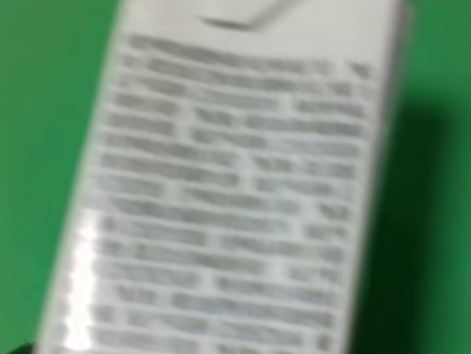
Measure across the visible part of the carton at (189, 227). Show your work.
Real span ~ 4.0 cm
Opposite edges: (70, 207), (361, 257)
Apparent span = sqrt((361 - 70)**2 + (257 - 207)**2) = 295 px
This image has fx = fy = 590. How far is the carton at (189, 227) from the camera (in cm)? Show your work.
Distance = focal length * real span / apparent span = 590 * 4.0 / 295 = 8.0 cm
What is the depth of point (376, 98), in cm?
8.5
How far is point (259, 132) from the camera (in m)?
0.084
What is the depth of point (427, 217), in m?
0.142
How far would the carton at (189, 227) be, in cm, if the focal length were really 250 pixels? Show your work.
Distance = focal length * real span / apparent span = 250 * 4.0 / 295 = 3.4 cm
